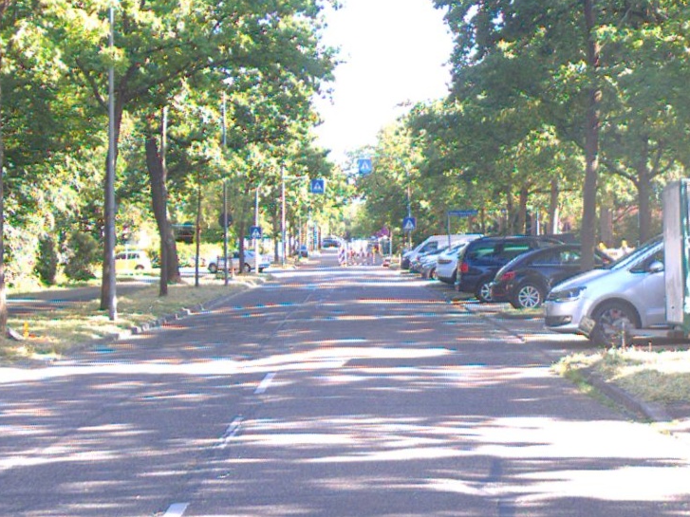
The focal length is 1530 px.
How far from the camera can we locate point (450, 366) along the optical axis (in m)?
20.3

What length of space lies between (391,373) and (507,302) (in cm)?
1702

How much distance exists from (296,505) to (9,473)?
3134 millimetres

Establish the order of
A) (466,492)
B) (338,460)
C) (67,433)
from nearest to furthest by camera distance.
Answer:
(466,492) < (338,460) < (67,433)

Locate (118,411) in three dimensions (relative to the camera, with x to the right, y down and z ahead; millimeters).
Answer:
(-2353, 1511, 16039)

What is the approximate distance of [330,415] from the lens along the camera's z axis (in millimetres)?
14512

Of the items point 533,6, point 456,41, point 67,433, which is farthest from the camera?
point 456,41

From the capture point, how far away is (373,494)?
971 cm

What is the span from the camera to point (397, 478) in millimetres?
10432

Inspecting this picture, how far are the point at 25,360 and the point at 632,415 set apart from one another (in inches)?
494

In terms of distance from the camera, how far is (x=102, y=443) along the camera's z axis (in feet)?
43.5

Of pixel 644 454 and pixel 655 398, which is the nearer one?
pixel 644 454

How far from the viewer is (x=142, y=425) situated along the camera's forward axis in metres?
14.5

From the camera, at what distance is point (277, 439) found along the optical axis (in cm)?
1268

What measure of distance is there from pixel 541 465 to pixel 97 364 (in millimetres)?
13145

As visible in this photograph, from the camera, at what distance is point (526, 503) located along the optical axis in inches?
372

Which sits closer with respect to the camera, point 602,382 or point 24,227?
point 602,382

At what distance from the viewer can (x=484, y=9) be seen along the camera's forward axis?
35309mm

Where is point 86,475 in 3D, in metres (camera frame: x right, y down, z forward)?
(-1.87, 1.51, 11.22)

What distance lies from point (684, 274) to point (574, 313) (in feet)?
9.82

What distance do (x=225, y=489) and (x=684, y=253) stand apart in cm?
1121

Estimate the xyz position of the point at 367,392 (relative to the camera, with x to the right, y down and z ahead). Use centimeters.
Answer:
(25, 138, 1665)

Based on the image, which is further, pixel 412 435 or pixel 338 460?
pixel 412 435
